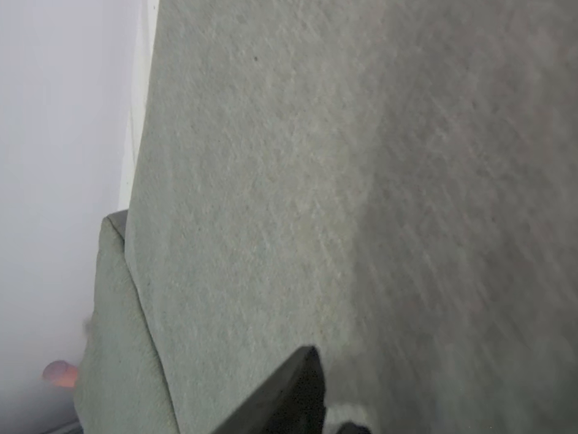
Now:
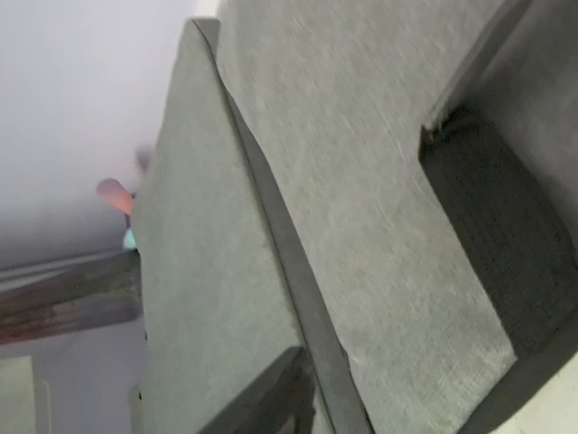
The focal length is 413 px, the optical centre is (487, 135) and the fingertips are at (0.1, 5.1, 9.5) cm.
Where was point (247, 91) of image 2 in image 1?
[148, 307]
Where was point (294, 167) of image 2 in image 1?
[190, 394]
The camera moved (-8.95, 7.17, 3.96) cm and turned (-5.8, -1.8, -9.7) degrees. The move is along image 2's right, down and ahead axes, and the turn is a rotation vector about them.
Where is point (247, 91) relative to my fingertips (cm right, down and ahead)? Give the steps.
Match in image 1: (148, 307)
Lens distortion: small, but non-square pixels can throw off triangulation
Depth by eye ≈ 27.6 cm
Right of the camera ≈ -16.1 cm
Down from the camera ≈ -2.8 cm
From the fingertips = (right, down, depth) - fingertips = (-16.1, -2.8, 27.6) - (0.1, 5.1, 9.5) = (-16.2, -7.9, 18.1) cm
Would the fingertips close on that exact spot? no
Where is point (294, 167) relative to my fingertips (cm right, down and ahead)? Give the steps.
Match in image 1: (190, 394)
Lens distortion: small, but non-square pixels can throw off triangulation
Depth by eye ≈ 22.6 cm
Right of the camera ≈ -10.6 cm
Down from the camera ≈ 1.6 cm
From the fingertips = (right, down, depth) - fingertips = (-10.6, 1.6, 22.6) - (0.1, 5.1, 9.5) = (-10.7, -3.5, 13.1) cm
Would the fingertips close on that exact spot? no
